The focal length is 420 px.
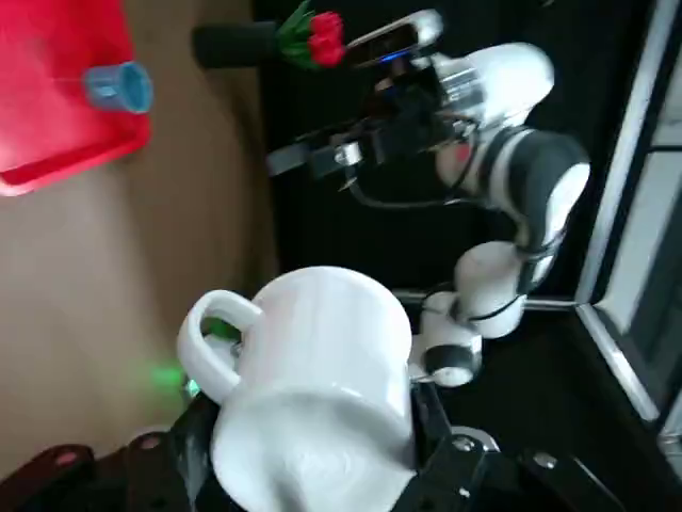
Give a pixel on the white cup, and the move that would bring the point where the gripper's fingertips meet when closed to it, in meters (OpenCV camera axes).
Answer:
[321, 395], offset (0.002, -0.010, -0.031)

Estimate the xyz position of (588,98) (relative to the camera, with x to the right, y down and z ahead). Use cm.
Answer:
(74.8, -49.7, 124.7)

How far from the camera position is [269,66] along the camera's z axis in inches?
51.96

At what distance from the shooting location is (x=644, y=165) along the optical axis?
132.3cm

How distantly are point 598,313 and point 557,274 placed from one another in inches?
7.54

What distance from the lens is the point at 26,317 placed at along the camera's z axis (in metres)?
0.554

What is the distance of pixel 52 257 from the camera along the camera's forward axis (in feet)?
1.942

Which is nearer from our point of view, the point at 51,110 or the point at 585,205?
the point at 51,110

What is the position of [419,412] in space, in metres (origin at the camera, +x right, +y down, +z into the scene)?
(0.023, 0.045, 0.123)

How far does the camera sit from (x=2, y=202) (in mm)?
516

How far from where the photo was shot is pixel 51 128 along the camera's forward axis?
581 mm

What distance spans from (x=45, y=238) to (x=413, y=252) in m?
1.204

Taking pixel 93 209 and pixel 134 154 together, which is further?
pixel 134 154

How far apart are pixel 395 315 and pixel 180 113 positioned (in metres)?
0.898

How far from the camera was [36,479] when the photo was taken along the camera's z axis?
8.9 centimetres

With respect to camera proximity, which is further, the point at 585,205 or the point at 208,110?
the point at 585,205

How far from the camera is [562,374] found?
4.462 ft

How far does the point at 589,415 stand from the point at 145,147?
1.391 meters
